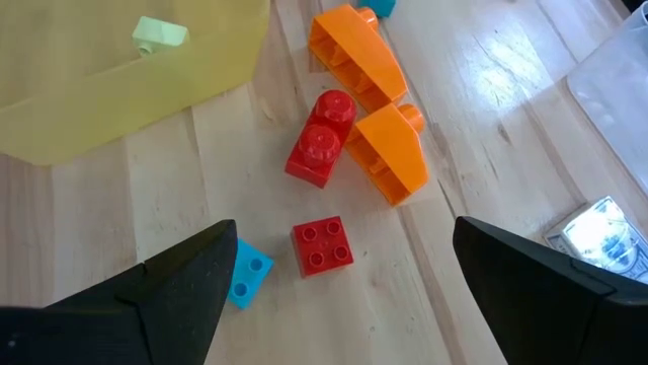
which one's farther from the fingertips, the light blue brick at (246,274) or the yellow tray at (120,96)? yellow tray
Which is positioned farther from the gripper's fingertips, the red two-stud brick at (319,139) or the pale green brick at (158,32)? pale green brick
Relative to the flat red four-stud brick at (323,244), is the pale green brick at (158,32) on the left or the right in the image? left
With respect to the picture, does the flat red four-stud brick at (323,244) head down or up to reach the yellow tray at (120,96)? up
